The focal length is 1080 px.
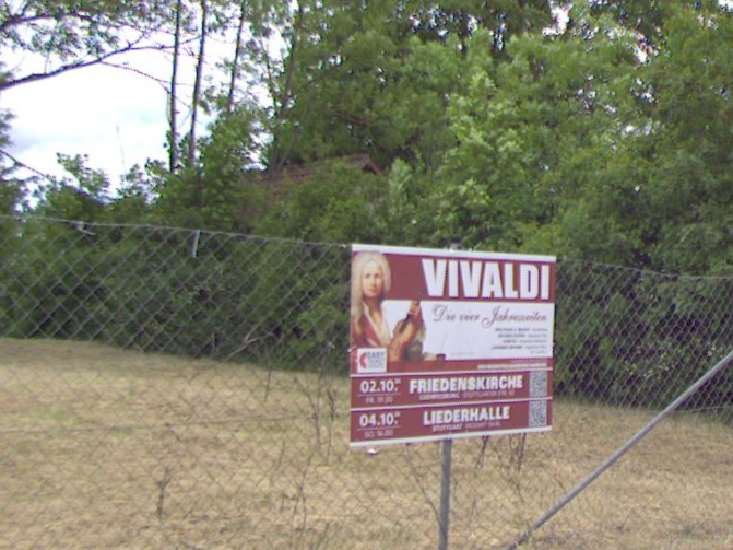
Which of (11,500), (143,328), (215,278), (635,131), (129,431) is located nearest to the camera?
(11,500)

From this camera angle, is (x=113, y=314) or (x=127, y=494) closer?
(x=127, y=494)

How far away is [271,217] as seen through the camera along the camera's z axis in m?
19.5

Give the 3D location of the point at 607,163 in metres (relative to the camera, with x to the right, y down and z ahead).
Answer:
(2.76, -1.22, 12.13)

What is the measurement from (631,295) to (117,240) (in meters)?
17.3

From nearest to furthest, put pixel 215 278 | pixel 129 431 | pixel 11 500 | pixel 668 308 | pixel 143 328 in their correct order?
pixel 11 500 < pixel 129 431 < pixel 668 308 < pixel 215 278 < pixel 143 328

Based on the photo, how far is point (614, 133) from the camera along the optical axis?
14831 millimetres

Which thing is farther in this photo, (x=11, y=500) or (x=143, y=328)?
(x=143, y=328)

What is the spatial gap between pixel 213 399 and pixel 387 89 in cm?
1230

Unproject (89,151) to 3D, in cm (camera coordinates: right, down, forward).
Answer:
(-643, -279, 2685)

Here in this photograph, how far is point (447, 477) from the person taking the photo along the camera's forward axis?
8043 mm

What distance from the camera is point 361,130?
2526 cm

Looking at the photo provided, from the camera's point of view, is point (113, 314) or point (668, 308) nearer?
point (668, 308)

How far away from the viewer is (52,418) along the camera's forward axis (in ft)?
32.6

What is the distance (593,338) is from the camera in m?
12.0

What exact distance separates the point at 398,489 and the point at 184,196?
1355 centimetres

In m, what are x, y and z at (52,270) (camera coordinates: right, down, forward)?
(-6.68, -0.07, 24.64)

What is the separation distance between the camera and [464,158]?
1542 cm

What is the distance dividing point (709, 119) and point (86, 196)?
19.3 metres

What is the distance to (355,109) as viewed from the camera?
25175mm

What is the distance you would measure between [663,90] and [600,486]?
5.21 metres

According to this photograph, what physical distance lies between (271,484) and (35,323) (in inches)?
736

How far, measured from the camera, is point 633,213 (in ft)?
39.7
